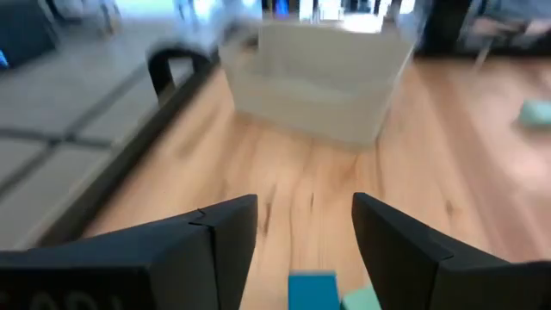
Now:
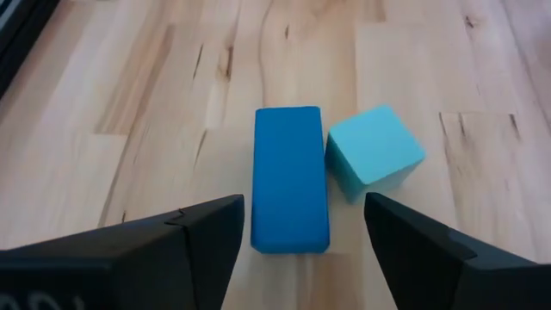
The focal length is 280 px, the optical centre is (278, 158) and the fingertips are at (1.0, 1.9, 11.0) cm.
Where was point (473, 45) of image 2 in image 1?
[453, 228]
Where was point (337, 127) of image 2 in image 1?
[350, 297]
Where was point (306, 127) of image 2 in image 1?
[324, 292]
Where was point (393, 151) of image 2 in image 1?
out of view
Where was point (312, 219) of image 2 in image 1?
out of view
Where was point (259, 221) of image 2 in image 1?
out of view
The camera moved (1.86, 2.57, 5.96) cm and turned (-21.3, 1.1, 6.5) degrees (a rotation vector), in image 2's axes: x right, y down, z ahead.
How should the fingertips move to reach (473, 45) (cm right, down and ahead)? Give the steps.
Same point in image 1: (453, 228)
Lens distortion: small
Without the rotation = (453, 228) rotated by (21.3, -1.1, -6.5) degrees = (445, 103)
Parallax in y = 103 − 45 = 58 px
Pixels from centre = 103 − 158 = -55 px
Depth = (focal length × move down − pixels from centre × move ahead) ÷ parallax = (280 × 2.57 − (-55) × 5.96) ÷ 58 = (719.6 − (-327.8)) ÷ 58 = 1047.4 ÷ 58 = 18.1 cm
Right of the camera ≈ 12.8 cm
Down from the camera ≈ -7.4 cm
Offset = (right, down, depth) − fingertips = (12.8, -7.4, 18.1) − (1.0, 1.9, 11.0) = (11.8, -9.3, 7.1) cm
Between the fingers? no
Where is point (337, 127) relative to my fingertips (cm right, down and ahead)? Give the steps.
Same point in image 1: (350, 297)
Lens distortion: small
Without the rotation = (350, 297) rotated by (21.3, -1.1, -6.5) degrees = (346, 175)
Parallax in y = 175 − 127 = 48 px
Pixels from centre = 175 − 158 = 17 px
Depth = (focal length × move down − pixels from centre × move ahead) ÷ parallax = (280 × 2.57 − 17 × 5.96) ÷ 48 = (719.6 − 101.32) ÷ 48 = 618.28 ÷ 48 = 12.9 cm
Right of the camera = (x − centre x) × depth ÷ focal length = (337 − 278) × 12.9 ÷ 280 = 2.7 cm
Down from the camera = (y − centre y) × depth ÷ focal length = (127 − 158) × 12.9 ÷ 280 = -1.4 cm
Offset = (right, down, depth) − fingertips = (2.7, -1.4, 12.9) − (1.0, 1.9, 11.0) = (1.7, -3.3, 1.9) cm
Between the fingers? no
